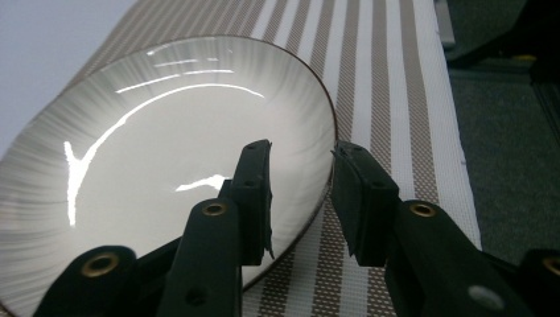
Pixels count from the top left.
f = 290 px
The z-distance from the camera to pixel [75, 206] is 0.167 meters.
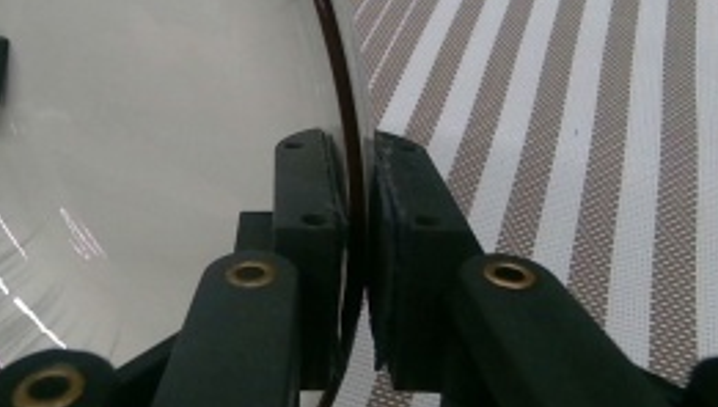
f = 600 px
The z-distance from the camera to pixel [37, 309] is 0.173 meters.
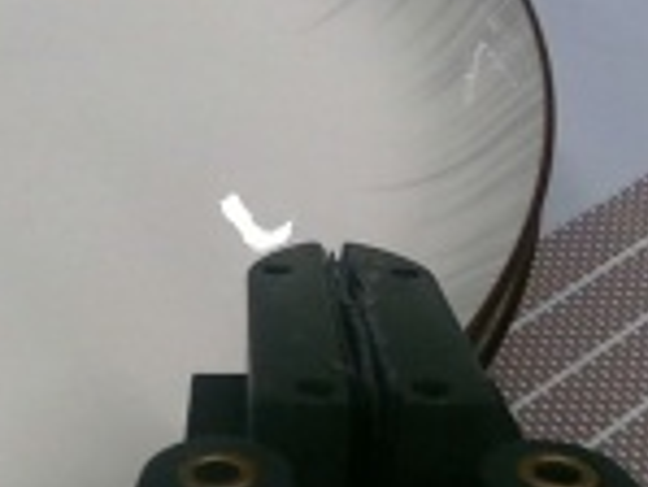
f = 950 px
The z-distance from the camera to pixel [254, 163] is 0.193 meters.
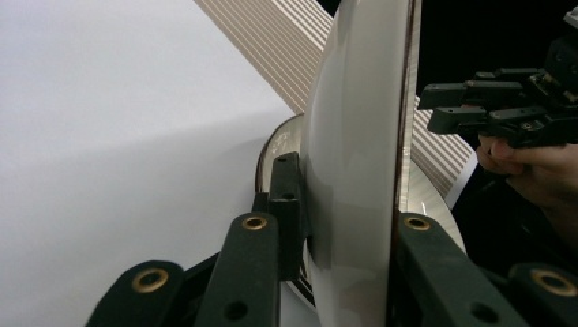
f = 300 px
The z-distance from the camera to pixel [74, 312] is 0.131 meters.
